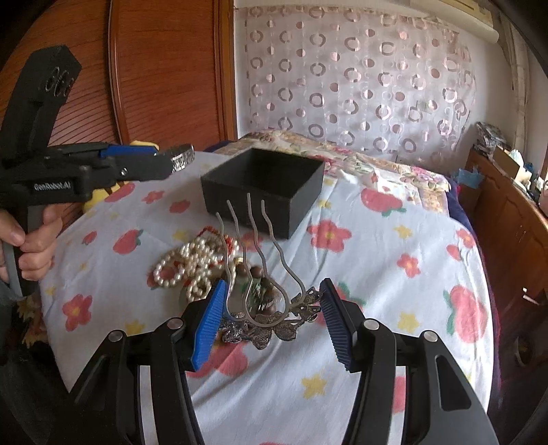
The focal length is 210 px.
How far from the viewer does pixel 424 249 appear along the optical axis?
225 mm

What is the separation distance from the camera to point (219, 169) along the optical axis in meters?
0.272

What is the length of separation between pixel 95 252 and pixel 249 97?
2220 mm

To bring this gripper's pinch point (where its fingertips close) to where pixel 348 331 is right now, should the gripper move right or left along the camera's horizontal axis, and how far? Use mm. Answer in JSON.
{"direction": "right", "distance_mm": 28}

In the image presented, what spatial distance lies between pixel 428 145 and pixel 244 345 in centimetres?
208.5

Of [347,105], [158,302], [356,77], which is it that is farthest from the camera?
[347,105]

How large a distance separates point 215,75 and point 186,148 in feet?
4.063

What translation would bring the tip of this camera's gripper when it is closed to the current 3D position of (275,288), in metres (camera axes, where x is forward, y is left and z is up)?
(0.059, -0.001, -0.016)

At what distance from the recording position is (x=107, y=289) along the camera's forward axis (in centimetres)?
18.0

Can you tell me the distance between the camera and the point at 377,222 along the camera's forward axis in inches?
10.49

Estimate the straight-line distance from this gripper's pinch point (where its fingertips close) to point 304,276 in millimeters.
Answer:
80

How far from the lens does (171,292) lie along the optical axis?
7.35 inches

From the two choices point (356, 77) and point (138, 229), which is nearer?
point (138, 229)

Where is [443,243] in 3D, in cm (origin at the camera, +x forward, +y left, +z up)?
(23.2, -24.7, -1.8)

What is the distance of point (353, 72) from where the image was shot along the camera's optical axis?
135.6cm

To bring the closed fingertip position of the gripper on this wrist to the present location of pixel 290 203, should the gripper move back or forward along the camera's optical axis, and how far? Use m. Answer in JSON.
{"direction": "forward", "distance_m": 0.076}

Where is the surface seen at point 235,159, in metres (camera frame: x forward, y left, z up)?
(0.296, 0.056, 0.105)

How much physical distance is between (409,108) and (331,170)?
1.236 metres

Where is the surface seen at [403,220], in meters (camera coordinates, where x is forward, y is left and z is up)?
(0.271, -0.195, 0.016)

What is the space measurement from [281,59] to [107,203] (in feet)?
6.640

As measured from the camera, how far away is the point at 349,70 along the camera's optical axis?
135.7 cm

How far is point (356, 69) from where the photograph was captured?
132.5cm

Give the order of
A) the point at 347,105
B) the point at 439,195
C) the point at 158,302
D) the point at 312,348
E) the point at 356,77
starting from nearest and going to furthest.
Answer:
the point at 312,348 → the point at 158,302 → the point at 439,195 → the point at 356,77 → the point at 347,105

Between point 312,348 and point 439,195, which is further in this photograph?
point 439,195

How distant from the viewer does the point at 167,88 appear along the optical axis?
75.7 cm

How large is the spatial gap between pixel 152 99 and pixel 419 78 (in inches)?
77.16

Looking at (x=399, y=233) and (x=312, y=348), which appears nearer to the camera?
(x=312, y=348)
